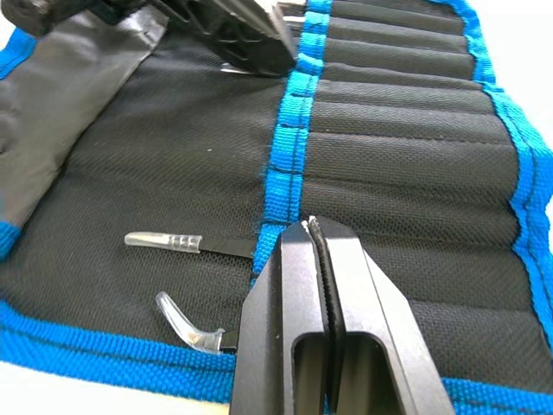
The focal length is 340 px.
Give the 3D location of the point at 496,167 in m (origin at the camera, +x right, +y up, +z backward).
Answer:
(0.076, 0.013, -0.116)

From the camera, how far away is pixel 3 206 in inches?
4.62

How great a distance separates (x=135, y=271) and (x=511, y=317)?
114 mm

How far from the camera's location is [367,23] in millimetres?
188

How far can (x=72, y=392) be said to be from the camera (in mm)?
89

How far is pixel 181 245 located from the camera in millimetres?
111

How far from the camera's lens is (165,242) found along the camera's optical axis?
11.1 cm

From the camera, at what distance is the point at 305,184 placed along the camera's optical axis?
0.118 meters

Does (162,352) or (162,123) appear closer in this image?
(162,352)

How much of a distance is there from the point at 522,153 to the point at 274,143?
8.7 cm

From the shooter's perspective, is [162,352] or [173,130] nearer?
[162,352]

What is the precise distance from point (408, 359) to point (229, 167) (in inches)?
3.50

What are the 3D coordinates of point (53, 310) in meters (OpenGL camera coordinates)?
(-0.067, -0.032, -0.101)

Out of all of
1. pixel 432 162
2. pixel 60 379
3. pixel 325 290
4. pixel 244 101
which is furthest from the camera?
pixel 244 101

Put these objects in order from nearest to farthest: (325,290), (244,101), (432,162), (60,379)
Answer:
(325,290)
(60,379)
(432,162)
(244,101)

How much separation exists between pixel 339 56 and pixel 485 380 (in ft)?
0.485

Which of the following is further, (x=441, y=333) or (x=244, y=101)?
(x=244, y=101)

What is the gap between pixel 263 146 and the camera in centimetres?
13.1

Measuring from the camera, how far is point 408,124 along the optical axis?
13.2cm

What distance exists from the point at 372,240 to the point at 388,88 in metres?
0.079

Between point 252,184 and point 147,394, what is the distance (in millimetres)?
71

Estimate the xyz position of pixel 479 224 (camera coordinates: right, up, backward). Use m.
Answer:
(0.068, -0.006, -0.111)

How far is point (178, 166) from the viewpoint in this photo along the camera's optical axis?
12.5 centimetres
